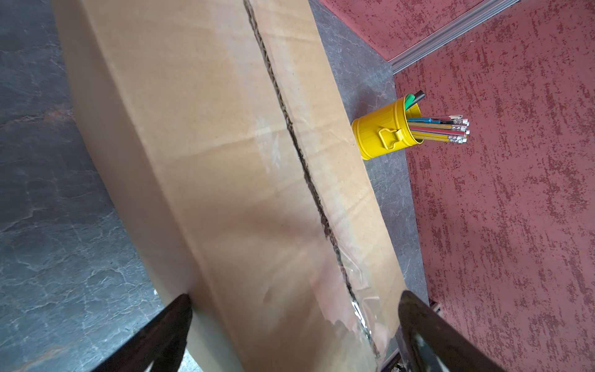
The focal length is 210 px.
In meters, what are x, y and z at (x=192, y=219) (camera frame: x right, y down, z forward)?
(-0.036, 0.011, 0.074)

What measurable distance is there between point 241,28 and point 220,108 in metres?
0.045

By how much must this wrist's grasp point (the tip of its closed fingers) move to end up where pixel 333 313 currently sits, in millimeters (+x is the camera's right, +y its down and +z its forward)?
(21, 12, 16)

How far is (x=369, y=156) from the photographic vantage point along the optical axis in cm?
46.1

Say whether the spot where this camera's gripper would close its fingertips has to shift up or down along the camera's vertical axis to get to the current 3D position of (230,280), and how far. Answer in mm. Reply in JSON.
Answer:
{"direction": "up", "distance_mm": 18}

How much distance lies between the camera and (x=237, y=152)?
0.090 meters

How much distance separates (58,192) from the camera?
0.540 feet

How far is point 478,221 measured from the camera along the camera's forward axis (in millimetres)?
556

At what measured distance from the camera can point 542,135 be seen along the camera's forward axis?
18.78 inches

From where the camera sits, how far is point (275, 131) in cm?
10.6

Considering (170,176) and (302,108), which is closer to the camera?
(170,176)

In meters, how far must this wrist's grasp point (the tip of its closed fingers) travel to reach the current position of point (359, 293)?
0.053

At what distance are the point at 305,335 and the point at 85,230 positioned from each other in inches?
7.64

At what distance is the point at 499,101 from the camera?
1.748ft

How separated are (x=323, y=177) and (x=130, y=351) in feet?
0.343

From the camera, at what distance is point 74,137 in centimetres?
17.6

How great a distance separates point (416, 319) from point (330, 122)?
109mm

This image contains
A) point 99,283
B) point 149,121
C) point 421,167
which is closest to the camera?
point 149,121

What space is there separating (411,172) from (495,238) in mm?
263

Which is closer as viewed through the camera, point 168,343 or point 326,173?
point 168,343

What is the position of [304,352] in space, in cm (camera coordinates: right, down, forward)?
(0.4, 7.0, 9.4)

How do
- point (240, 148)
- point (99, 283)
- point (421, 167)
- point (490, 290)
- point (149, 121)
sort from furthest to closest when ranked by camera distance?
point (421, 167) > point (490, 290) > point (99, 283) > point (240, 148) > point (149, 121)

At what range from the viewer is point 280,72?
0.384 ft

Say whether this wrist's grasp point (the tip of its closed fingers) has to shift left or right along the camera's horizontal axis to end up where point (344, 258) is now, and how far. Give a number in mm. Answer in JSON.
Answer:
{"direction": "right", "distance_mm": 30}

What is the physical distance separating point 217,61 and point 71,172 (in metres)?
0.175

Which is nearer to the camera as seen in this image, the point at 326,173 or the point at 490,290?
the point at 326,173

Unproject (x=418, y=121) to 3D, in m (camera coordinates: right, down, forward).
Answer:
(0.234, -0.112, 0.398)
